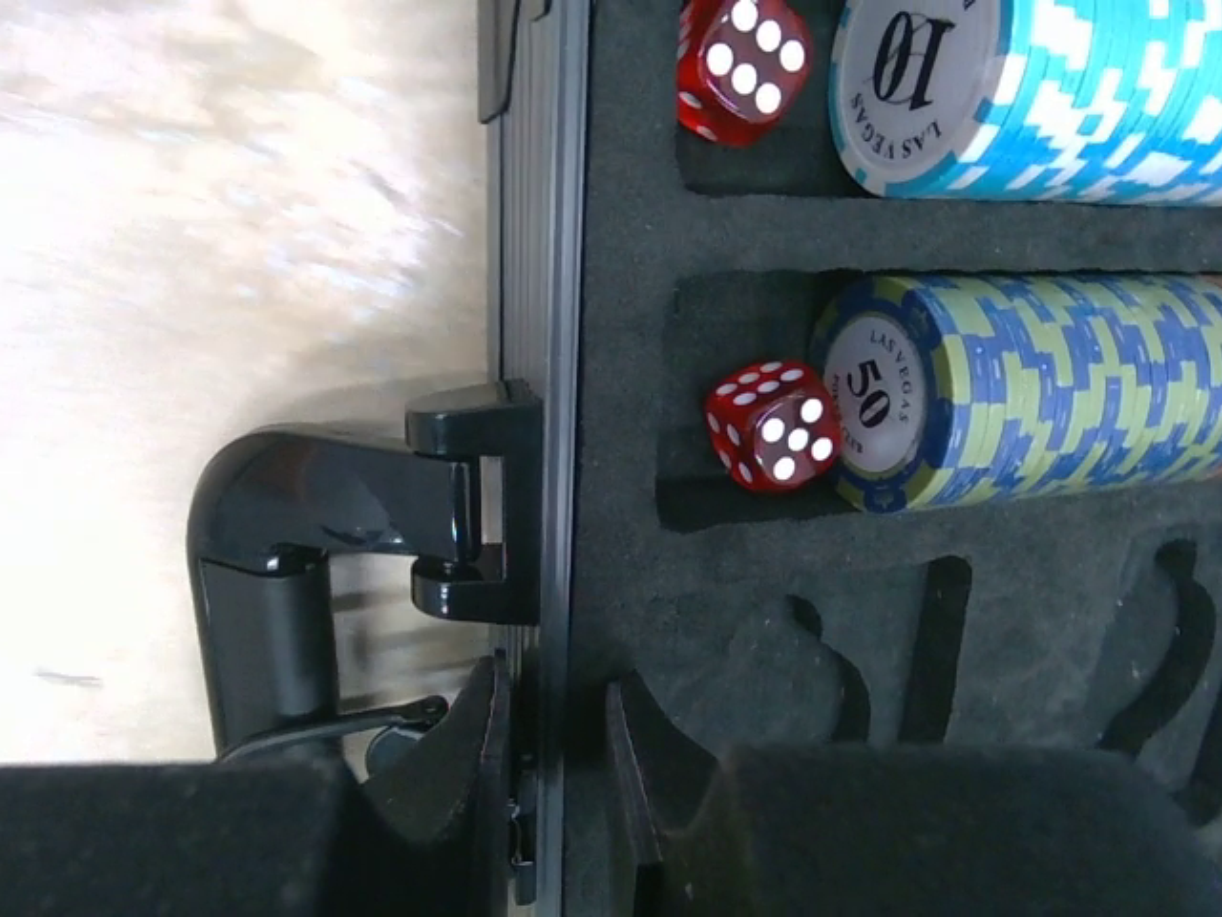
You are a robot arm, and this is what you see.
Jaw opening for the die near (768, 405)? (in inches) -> Somewhere near 0.8 inches.
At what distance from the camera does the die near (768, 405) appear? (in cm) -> Estimated at 13.5 centimeters.
